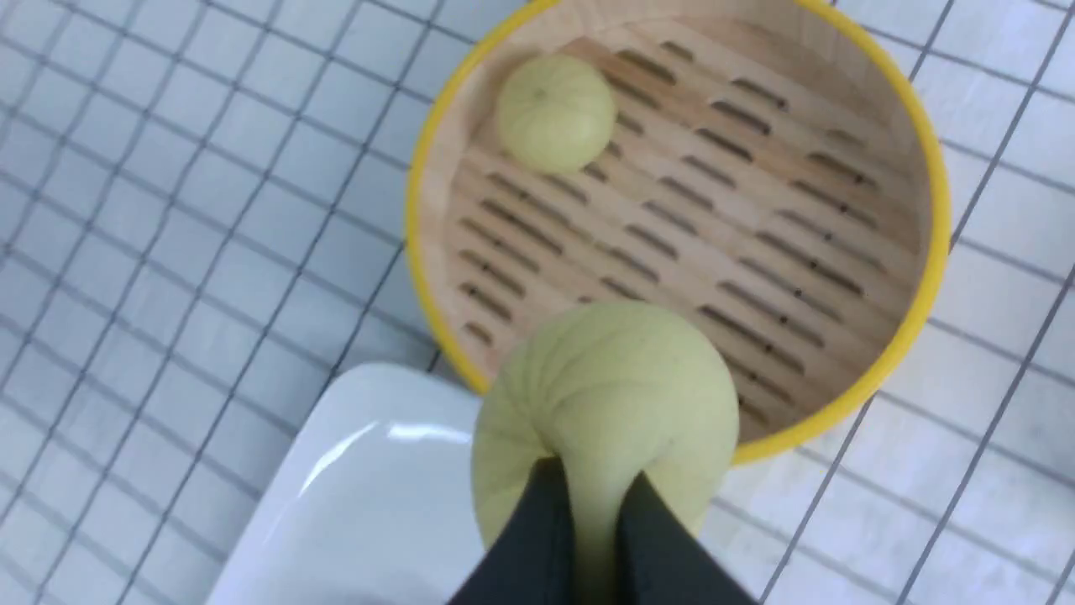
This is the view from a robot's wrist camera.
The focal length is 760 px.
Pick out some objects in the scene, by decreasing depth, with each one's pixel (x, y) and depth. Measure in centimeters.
- white plate: [370, 502]; 38.3 cm
- round bamboo steamer basket: [769, 179]; 32.2 cm

